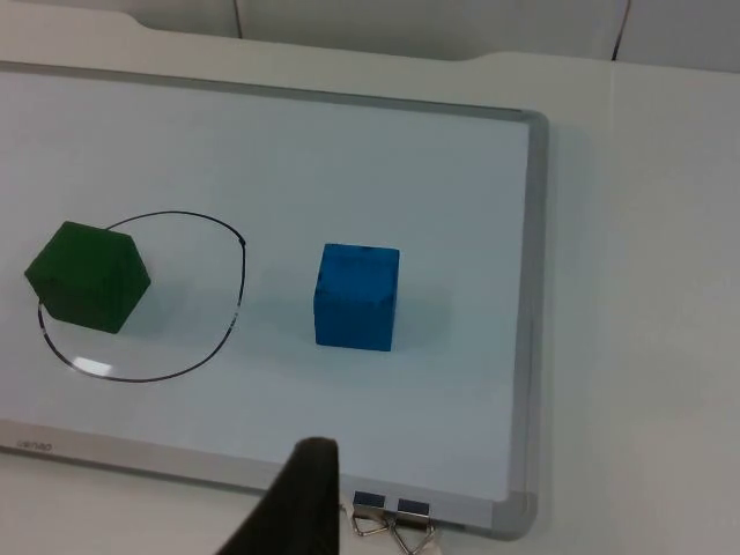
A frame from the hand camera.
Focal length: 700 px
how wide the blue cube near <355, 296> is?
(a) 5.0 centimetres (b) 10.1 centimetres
a
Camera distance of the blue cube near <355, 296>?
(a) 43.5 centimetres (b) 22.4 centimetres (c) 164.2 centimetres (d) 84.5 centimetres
a
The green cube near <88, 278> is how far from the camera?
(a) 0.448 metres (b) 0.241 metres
a
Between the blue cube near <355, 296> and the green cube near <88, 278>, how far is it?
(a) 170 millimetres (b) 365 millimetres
a
